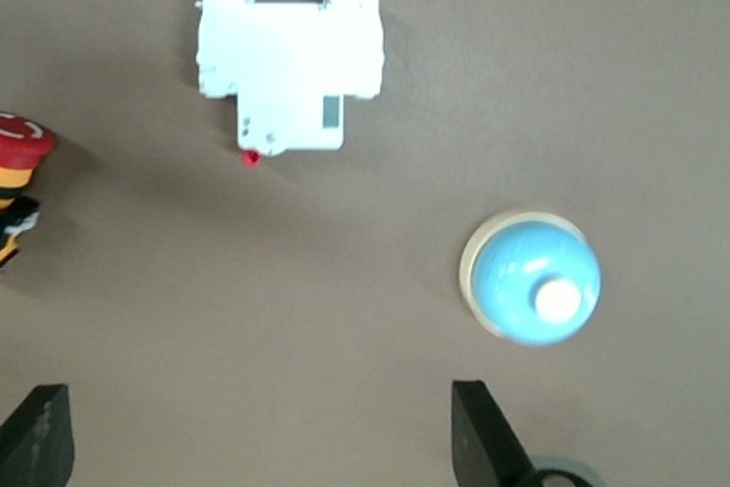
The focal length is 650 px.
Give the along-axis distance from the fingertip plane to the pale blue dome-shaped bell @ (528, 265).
Around 5.1 in
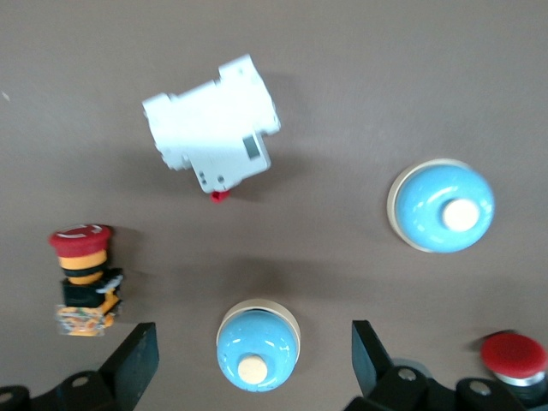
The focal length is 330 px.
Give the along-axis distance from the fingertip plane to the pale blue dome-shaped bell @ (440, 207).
Around 1.7 in
